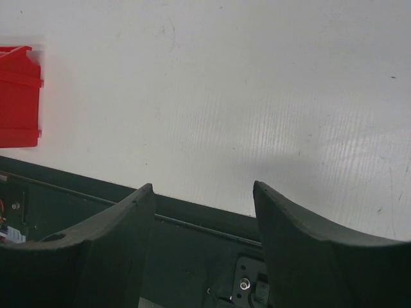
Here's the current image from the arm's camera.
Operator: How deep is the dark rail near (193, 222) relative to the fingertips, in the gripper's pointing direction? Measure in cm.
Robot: 7.2 centimetres
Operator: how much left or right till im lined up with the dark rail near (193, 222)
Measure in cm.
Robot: left: 1.7 centimetres
